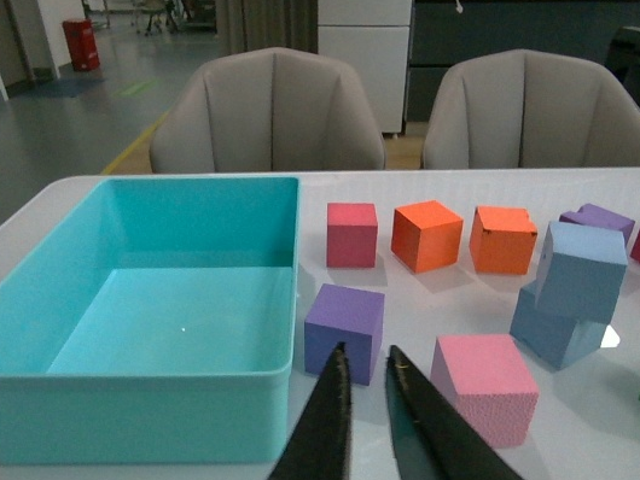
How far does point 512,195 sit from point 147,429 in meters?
0.65

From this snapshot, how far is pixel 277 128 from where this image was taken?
103.4cm

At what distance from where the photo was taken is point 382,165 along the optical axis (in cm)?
93.2

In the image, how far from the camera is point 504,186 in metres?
0.80

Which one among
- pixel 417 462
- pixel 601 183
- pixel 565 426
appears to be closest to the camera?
pixel 417 462

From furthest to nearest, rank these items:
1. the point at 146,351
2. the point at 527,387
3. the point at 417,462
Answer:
the point at 146,351 → the point at 527,387 → the point at 417,462

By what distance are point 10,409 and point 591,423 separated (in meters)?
0.43

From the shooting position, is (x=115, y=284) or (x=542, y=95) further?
(x=542, y=95)

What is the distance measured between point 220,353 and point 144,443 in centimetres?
13.0

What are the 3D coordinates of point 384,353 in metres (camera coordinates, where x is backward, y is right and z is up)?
(-0.457, 0.061, -0.108)

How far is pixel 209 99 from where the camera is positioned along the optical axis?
1.01m

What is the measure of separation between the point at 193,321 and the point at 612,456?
1.252 feet

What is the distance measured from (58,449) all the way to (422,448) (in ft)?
1.14

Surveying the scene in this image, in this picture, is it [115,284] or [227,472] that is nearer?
[227,472]

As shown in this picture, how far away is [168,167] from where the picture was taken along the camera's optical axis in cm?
94.6

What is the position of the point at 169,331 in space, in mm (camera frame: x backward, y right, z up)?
(-480, -151, -92)

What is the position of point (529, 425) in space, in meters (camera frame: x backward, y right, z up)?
(-0.350, 0.152, -0.135)

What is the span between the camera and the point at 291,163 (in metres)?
1.04

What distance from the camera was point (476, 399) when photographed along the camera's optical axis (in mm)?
334

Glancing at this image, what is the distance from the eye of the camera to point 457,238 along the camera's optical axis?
570mm

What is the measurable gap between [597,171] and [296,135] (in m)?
0.57

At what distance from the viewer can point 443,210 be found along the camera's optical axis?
0.58 metres

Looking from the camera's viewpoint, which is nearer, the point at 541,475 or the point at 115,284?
the point at 541,475
